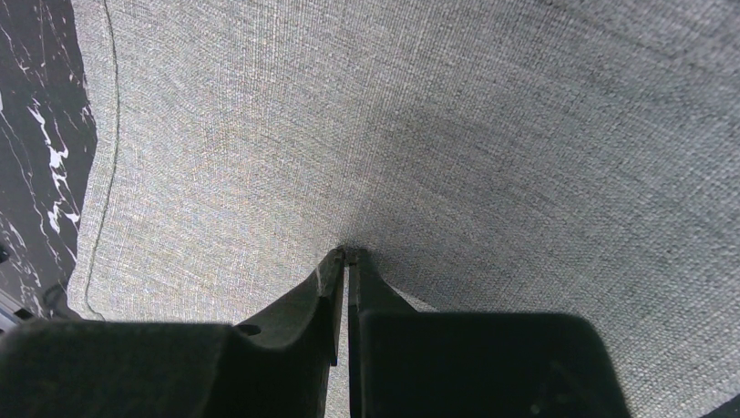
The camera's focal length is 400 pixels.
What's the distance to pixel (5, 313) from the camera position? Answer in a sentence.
Along the camera's viewing axis, pixel (5, 313) is 490mm out.
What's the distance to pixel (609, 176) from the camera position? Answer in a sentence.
Along the camera's viewing axis, pixel (609, 176) is 96mm out.
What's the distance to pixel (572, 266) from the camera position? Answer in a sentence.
Along the camera's viewing axis, pixel (572, 266) is 110mm out.
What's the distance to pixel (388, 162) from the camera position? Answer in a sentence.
Along the camera's viewing axis, pixel (388, 162) is 123mm out.
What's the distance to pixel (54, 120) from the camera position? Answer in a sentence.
Along the camera's viewing axis, pixel (54, 120) is 214mm out.
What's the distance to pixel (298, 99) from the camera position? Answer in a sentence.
Along the camera's viewing axis, pixel (298, 99) is 128mm out.
